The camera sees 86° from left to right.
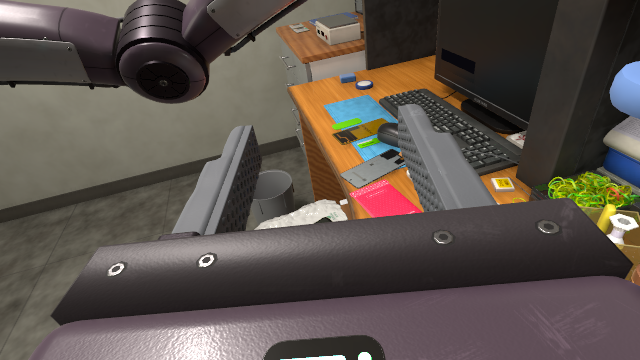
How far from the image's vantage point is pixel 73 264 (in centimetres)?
176.1

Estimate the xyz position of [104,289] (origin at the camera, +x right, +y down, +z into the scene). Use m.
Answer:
(-0.045, 0.023, 0.072)

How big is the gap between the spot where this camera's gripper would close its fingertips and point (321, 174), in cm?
132.4

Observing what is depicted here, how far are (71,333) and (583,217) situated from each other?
102 mm

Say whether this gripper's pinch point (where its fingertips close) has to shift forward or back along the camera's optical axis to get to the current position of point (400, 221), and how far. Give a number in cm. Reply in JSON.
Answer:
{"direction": "back", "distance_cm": 8.7}

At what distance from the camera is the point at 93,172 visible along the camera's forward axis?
214.8 centimetres

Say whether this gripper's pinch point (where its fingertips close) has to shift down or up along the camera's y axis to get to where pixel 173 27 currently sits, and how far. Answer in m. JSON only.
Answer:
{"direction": "up", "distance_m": 0.135}

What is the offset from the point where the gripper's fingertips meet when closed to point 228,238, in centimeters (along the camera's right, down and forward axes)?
(-2.4, 3.5, -8.3)

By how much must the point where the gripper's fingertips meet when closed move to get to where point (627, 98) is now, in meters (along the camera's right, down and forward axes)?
(0.163, -0.022, 0.022)

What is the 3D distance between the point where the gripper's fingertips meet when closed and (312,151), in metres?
1.25

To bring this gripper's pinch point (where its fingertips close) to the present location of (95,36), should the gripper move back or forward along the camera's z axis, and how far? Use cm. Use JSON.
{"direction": "forward", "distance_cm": 18.5}

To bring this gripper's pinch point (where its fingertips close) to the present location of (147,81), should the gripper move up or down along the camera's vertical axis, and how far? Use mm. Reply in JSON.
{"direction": "up", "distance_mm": 83}

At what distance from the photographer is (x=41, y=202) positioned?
215.3cm

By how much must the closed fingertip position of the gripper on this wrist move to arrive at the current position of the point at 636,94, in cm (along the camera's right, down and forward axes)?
(16.3, -2.3, 1.7)

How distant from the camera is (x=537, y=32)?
2.111ft

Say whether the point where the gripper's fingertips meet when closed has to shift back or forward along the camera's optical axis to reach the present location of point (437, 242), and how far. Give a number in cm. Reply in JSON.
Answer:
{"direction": "back", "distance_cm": 9.3}

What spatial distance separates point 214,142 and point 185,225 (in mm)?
2260

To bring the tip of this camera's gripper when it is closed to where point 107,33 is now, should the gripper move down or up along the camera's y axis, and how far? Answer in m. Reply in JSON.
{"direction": "up", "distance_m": 0.131}

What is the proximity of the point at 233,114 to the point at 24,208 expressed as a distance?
4.702 ft

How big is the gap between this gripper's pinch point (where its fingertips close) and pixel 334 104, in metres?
0.94
